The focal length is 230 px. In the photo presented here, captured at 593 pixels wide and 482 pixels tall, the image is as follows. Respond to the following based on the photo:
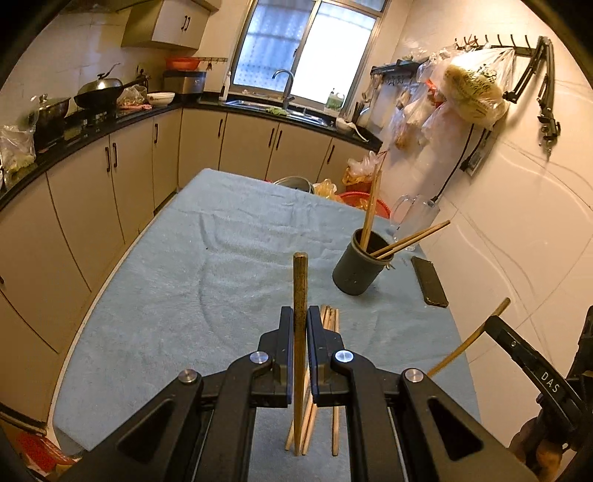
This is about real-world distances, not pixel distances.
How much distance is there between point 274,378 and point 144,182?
1499mm

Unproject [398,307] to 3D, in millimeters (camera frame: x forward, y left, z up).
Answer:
(425, -210, -108)

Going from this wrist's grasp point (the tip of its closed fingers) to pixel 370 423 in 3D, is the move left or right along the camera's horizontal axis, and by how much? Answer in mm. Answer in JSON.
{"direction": "right", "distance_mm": 21}

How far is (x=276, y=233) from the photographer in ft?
1.571

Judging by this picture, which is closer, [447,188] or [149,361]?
[149,361]

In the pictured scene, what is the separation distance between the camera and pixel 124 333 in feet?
0.746

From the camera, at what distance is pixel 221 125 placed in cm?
132.6

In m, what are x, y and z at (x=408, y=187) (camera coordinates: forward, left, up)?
(0.979, -0.543, 0.328)

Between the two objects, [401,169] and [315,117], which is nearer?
[401,169]

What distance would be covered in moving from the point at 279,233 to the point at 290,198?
16.6cm

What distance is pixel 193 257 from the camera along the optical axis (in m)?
0.366

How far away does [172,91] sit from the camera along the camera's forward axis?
1.086 meters

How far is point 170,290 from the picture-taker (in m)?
0.305

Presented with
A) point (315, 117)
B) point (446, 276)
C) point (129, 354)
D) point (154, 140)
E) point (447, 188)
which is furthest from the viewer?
point (315, 117)

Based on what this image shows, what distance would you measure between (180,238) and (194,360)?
0.233 m

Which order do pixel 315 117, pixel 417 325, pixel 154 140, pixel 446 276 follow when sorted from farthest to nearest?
pixel 315 117
pixel 154 140
pixel 446 276
pixel 417 325

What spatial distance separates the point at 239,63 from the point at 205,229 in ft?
6.691

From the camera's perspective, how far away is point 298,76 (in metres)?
1.571

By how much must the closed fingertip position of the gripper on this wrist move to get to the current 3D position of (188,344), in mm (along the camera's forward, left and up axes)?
(127, 141, -82)

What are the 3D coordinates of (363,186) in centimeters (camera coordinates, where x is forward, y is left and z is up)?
(135.3, -42.5, 43.4)

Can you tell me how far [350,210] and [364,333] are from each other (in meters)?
0.413

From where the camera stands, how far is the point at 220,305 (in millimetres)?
317

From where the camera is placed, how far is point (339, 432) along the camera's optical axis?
0.222m

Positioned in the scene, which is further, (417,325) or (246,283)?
(417,325)

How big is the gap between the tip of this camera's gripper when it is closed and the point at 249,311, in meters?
0.213

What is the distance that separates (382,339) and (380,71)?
1819mm

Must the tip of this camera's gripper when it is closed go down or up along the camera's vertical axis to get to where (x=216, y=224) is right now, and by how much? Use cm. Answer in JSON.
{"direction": "up", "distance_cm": 9.7}
